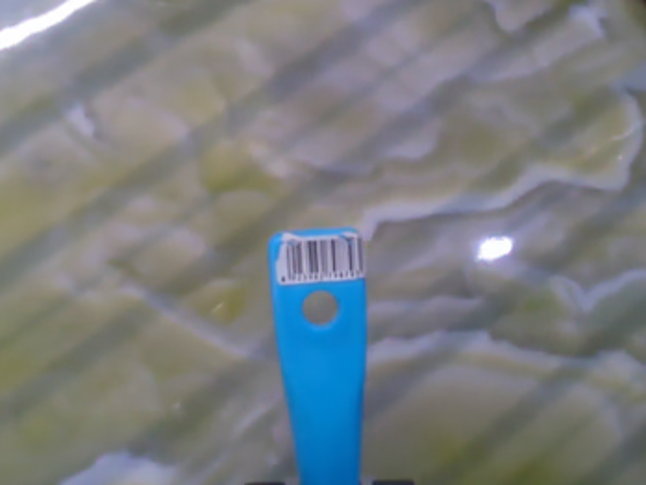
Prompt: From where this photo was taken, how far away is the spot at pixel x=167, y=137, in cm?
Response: 31.6

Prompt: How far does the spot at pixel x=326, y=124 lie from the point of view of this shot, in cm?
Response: 32.7

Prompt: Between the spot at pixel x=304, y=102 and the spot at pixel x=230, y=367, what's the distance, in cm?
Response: 10.6

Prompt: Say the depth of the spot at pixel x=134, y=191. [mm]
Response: 312

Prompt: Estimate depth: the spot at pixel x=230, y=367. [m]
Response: 0.310

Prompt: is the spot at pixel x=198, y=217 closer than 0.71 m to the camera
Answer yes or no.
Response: yes

